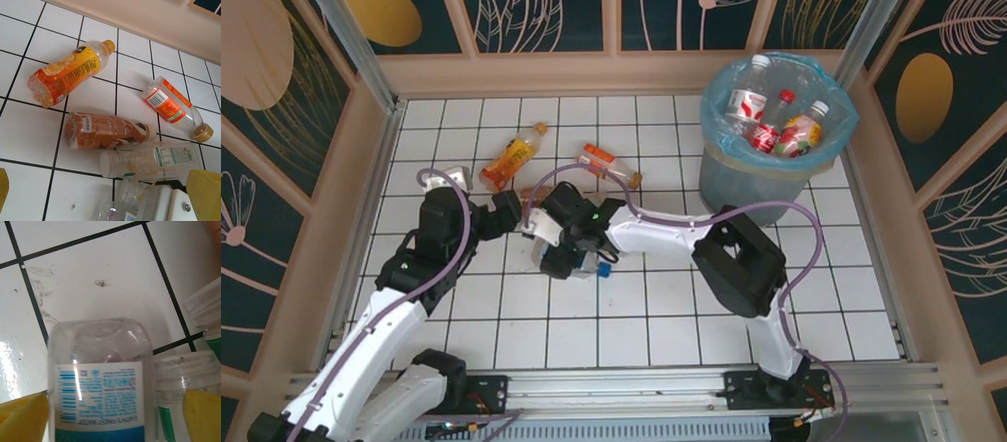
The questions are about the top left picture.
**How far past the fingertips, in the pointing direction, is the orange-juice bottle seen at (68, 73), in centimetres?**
About 22.5 centimetres, forward only.

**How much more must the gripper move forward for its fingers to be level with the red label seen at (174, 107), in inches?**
9.9 inches.

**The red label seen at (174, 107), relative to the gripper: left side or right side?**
Right.

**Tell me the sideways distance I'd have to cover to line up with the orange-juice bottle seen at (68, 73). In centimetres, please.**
Should be 4.6 centimetres left.

